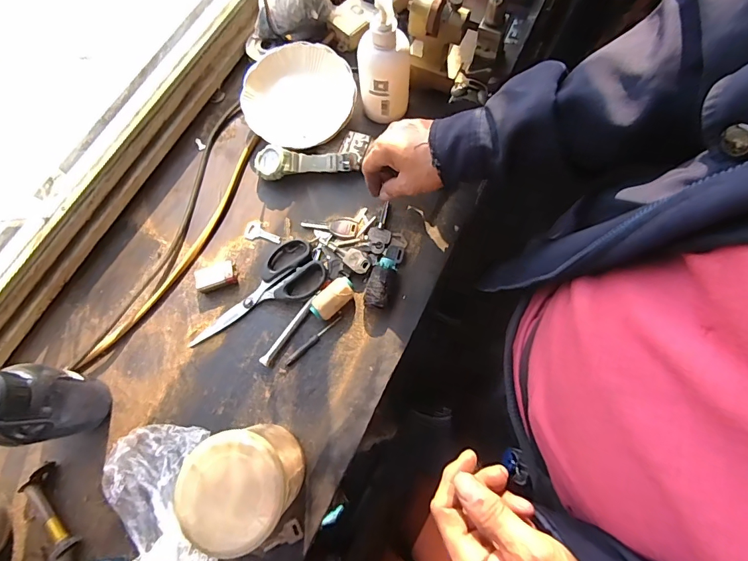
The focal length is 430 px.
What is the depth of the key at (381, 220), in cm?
51.8
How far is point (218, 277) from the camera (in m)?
0.497
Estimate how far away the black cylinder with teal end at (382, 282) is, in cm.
48.8
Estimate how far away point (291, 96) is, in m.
0.551
